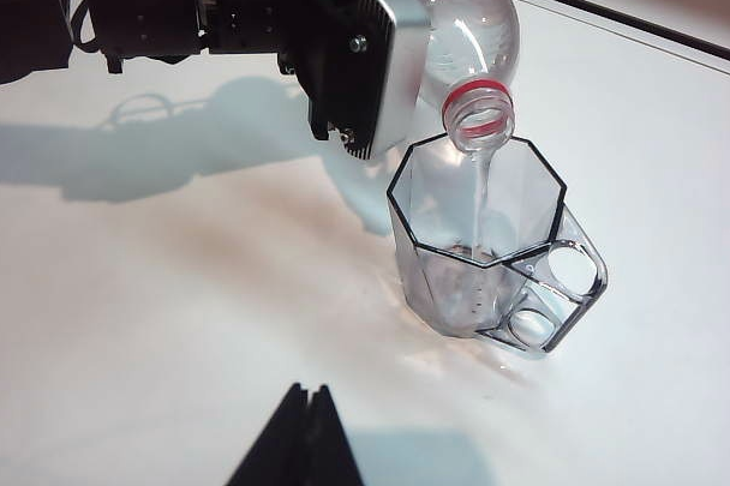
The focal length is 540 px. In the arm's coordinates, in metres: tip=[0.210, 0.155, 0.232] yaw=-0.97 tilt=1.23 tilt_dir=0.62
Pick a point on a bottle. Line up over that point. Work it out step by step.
Bottle: at (472, 54)
Where the gripper would land: below the image
Offset right in the image: about 0.051 m
Offset up in the image: about 0.166 m
Image right, in the arm's axes = (cos(yaw), sin(yaw)) = (cos(-0.97), sin(-0.97)) = (0.565, -0.825)
Image up, in the arm's axes = (-sin(yaw), cos(yaw)) = (0.825, 0.565)
Move = offset right * image right + offset up * image up = 0.051 * (0.565, -0.825) + 0.166 * (0.825, 0.565) = (0.166, 0.052) m
Target = tip + move = (0.210, 0.155) + (0.166, 0.052) = (0.376, 0.207) m
Length of the move = sqrt(0.166^2 + 0.052^2) = 0.174 m
Already lined up (within 0.02 m)? 0.174 >= 0.02, so no
